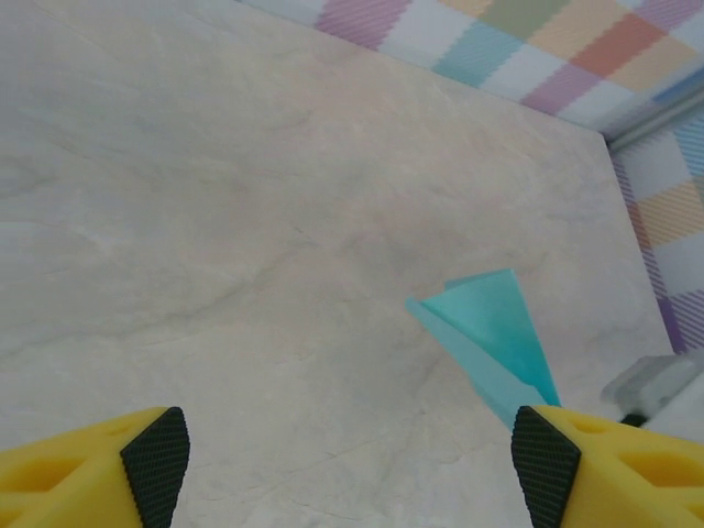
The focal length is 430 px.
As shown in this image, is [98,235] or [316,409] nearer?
[98,235]

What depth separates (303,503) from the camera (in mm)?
318

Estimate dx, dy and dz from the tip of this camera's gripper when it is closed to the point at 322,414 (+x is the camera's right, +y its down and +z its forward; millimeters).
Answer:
(-19, 85, 255)

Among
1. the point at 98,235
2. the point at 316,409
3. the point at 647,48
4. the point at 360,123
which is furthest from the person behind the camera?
the point at 647,48

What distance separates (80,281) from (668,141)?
879 mm

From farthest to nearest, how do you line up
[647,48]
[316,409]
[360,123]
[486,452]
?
1. [647,48]
2. [360,123]
3. [486,452]
4. [316,409]

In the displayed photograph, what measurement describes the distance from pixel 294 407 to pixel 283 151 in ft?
0.769

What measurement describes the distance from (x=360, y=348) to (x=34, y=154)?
0.962 ft

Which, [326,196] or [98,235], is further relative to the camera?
[326,196]

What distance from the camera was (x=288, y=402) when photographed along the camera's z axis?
1.110ft

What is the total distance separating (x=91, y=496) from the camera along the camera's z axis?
0.202 ft

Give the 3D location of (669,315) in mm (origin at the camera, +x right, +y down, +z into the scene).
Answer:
(537, 82, 708)

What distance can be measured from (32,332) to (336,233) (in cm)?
24.8

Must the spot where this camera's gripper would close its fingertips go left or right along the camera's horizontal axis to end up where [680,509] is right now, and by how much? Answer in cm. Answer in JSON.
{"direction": "right", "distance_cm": 4.1}

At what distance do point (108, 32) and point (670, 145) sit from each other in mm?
835

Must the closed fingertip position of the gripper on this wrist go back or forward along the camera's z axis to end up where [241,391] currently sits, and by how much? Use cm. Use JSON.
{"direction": "forward", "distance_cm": 23.1}

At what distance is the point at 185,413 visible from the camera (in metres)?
0.301

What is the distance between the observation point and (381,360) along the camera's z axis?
0.391m

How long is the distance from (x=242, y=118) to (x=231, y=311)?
186 mm

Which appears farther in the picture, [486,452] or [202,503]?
[486,452]

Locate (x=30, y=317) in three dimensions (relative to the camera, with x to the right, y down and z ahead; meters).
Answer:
(-0.204, 0.034, 0.277)

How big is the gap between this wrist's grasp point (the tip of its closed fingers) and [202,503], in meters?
0.251

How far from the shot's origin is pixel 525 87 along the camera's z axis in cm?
63.6

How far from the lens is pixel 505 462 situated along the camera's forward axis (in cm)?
41.9

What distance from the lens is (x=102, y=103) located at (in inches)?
13.59

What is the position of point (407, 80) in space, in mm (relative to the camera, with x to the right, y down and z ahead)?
(78, -232, 541)

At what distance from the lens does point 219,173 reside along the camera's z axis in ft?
1.229
